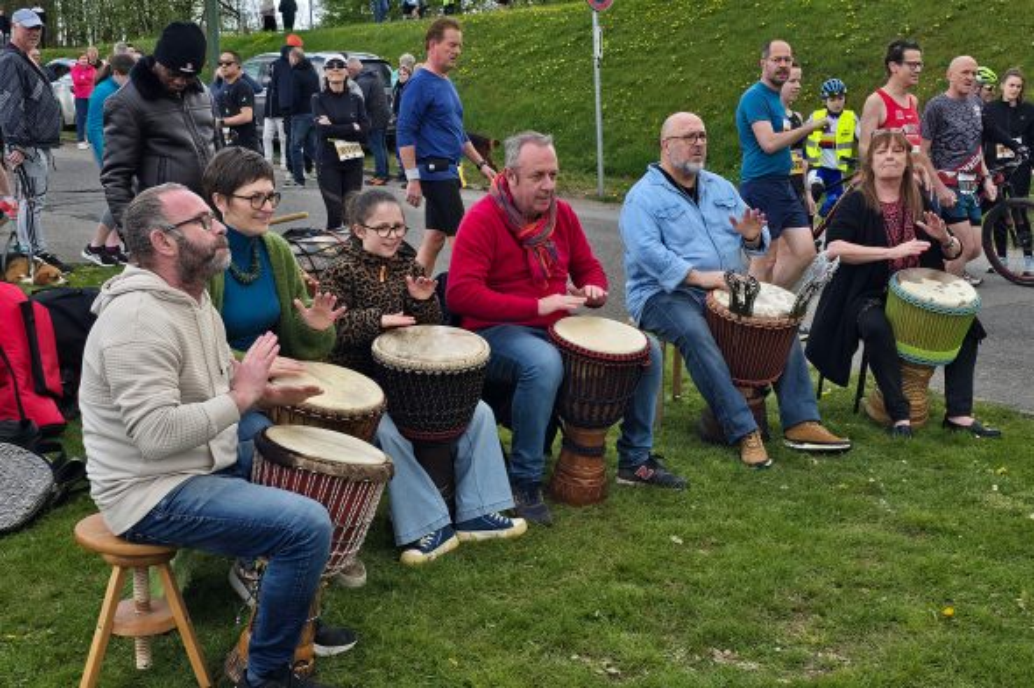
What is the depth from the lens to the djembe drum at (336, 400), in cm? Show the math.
Opposite edges: (271, 409), (376, 431)
Real size across the line of sight: about 37.0 cm
Apparent size = sqrt((376 - 271)^2 + (431 - 409)^2) = 107 px
Focal length: about 1180 px
Depth = focal length * real size / apparent size = 1180 * 37.0 / 107 = 408.0 cm
